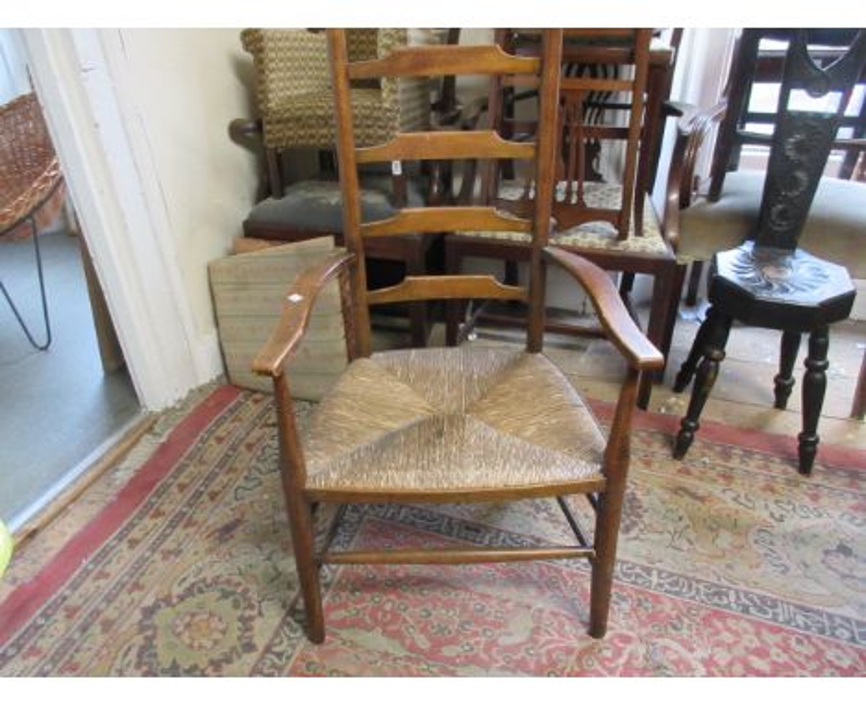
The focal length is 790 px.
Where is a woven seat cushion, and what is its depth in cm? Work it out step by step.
Pixel: (452, 426)
Endpoints: (308, 430), (593, 422)
Size in pixels = √((593 - 308)² + (430 - 422)²) = 285 px
Actual size ≈ 50.0 cm
Depth = focal length · actual size / size in pixels = 790 · 50.0 / 285 = 138.6 cm
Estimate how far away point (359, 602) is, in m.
1.52
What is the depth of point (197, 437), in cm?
193.8
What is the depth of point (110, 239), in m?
1.80
